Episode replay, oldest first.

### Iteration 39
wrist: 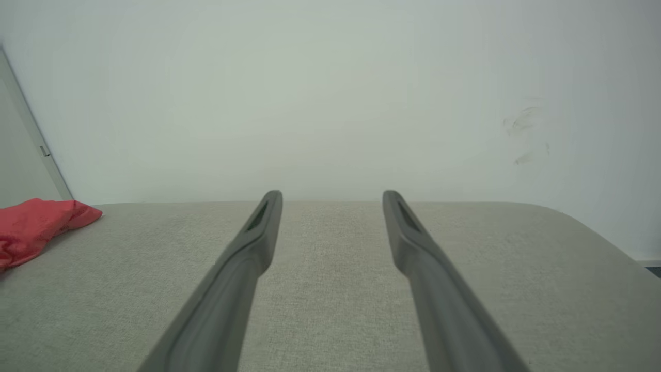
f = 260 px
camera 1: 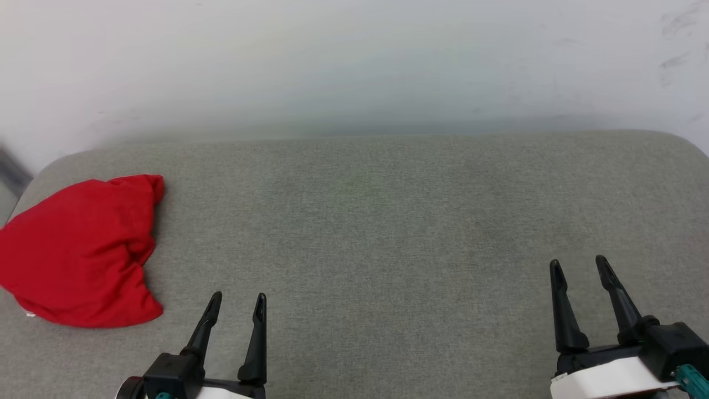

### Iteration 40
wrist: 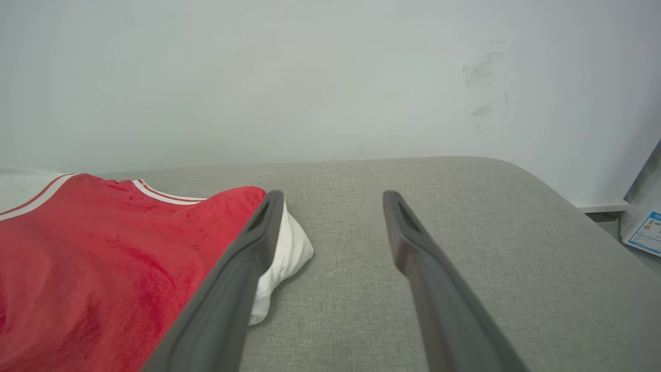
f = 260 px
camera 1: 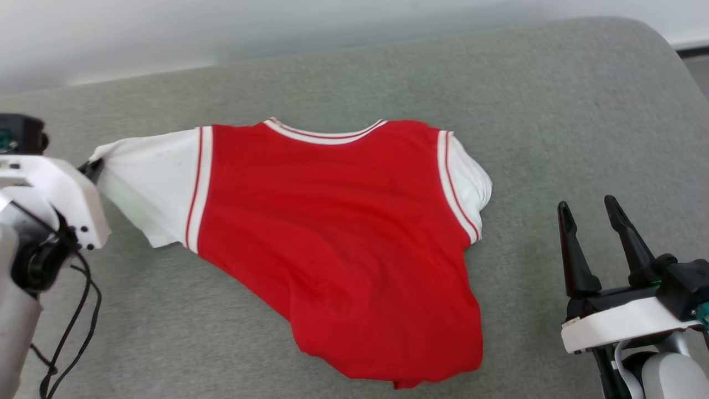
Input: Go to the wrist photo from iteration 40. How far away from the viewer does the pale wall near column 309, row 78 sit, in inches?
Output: 21.5
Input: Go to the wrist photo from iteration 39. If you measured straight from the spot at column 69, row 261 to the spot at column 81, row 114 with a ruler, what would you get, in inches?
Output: 22.9
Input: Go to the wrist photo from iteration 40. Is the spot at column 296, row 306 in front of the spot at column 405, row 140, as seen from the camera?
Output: Yes.
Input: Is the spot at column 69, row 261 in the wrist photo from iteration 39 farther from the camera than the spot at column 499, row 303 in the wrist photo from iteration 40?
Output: Yes.
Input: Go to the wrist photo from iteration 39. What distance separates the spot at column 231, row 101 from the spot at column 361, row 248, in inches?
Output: 20.0
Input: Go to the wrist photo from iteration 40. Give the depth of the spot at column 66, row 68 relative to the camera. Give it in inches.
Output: 20.8
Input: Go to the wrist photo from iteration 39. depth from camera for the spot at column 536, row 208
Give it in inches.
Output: 17.9
